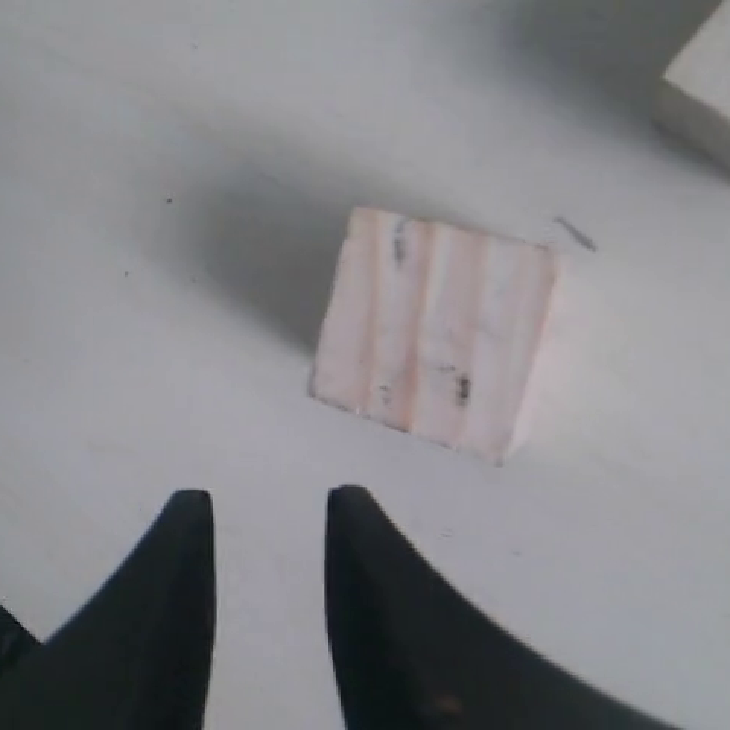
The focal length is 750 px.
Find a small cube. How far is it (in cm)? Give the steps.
Location: (437, 312)
Edges: (329, 311), (534, 358)
Apparent span = √((534 − 329)² + (358 − 311)²) = 210 px
Real span ≈ 4.8 cm
Distance = focal length × real span ÷ apparent span = 750 × 4.8 ÷ 210 = 17.1 cm
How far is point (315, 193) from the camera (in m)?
0.241
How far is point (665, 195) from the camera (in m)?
0.200
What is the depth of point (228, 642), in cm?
25.1
